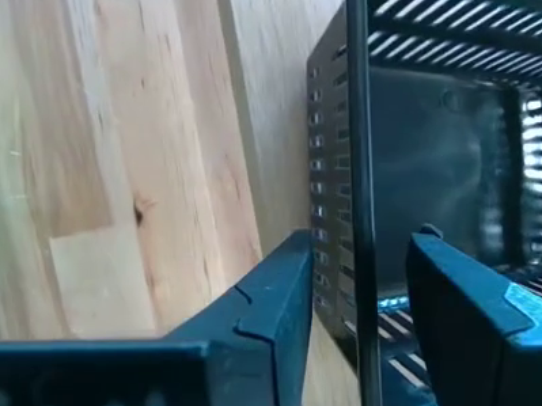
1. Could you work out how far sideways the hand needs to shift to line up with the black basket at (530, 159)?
4.9 in to the right.
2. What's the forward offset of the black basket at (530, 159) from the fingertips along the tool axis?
6.8 in.
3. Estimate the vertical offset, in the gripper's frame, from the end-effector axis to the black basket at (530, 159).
1.4 in down.
